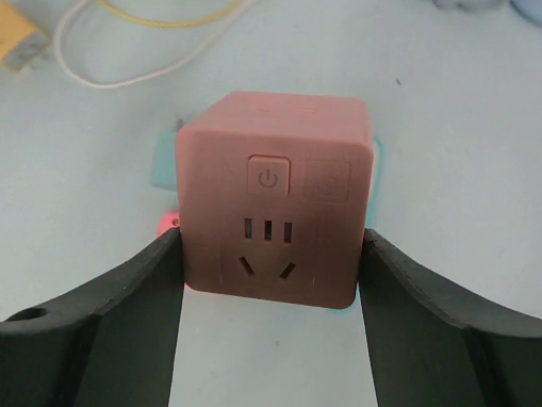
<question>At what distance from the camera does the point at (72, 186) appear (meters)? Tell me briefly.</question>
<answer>0.336 m or so.</answer>
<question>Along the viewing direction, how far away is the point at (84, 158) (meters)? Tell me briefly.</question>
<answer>It's about 0.340 m away.</answer>
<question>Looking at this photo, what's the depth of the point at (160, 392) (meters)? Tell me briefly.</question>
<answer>Looks like 0.113 m.</answer>
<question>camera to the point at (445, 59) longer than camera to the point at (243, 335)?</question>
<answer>yes</answer>
